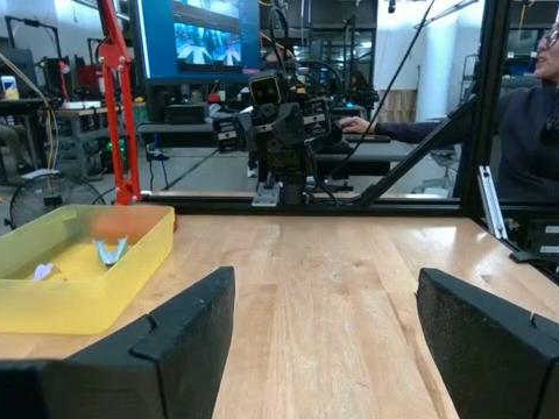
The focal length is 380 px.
**Question:** The surface at (530,383) vs the surface at (246,348), which is nearer the lens?
**Answer:** The surface at (530,383).

**Question:** How far apart, point to point, are the surface at (39,70) and the surface at (250,99)?
**Answer:** Approximately 4.595 m.

**Question:** How far into the scene is the surface at (447,73), counting from the camera?
**Answer:** Approximately 4.183 m.

**Question:** What's the range from the camera to the surface at (250,99)?
**Answer:** Approximately 0.612 m.

**Question:** Find the depth of the surface at (113,236).
**Answer:** Approximately 0.620 m.

